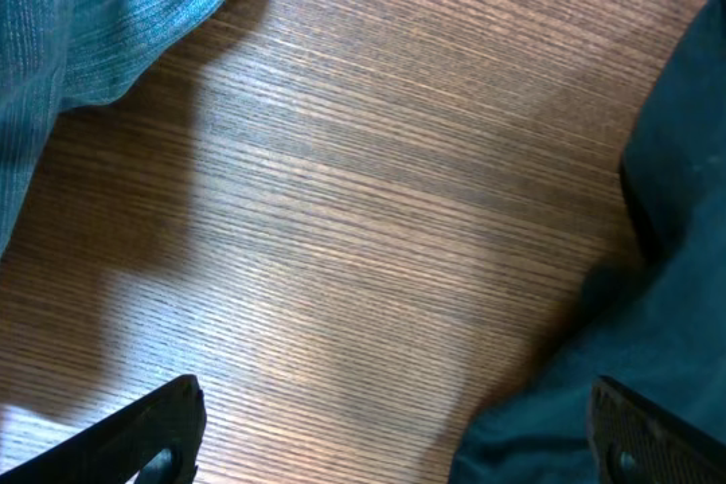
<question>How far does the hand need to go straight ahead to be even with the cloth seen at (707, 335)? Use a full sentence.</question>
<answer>Moving straight along its axis, the tool tip reaches the level of the cloth seen at (707, 335) after 63 millimetres.</answer>
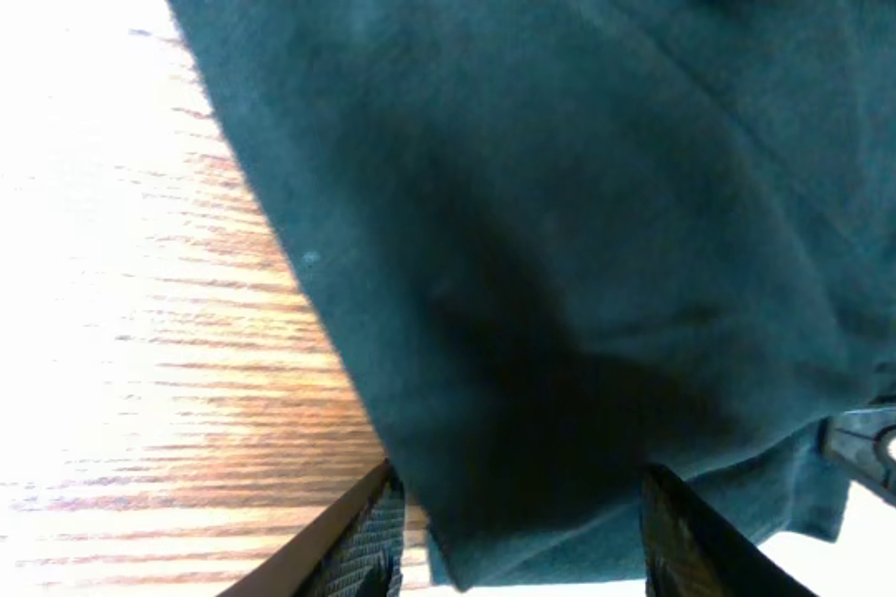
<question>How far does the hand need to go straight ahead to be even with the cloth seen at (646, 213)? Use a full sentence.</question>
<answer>Moving straight along its axis, the tool tip reaches the level of the cloth seen at (646, 213) after 23 millimetres.</answer>
